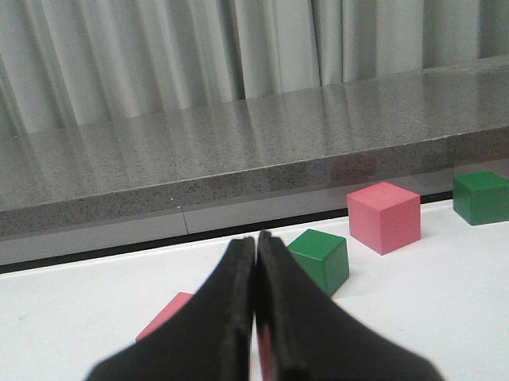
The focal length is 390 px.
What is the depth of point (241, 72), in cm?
111.7
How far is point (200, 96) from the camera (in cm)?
114.0
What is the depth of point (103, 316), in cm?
44.3
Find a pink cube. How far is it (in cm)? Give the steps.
Pixel: (384, 210)
Endpoints: (349, 221), (419, 214)
Span in the image = sqrt((419 - 349)**2 + (221 - 214)**2) = 70 px
True span ~ 8.4 cm
Distance from the camera = focal length * true span / span in the image = 390 * 8.4 / 70 = 46.8 cm
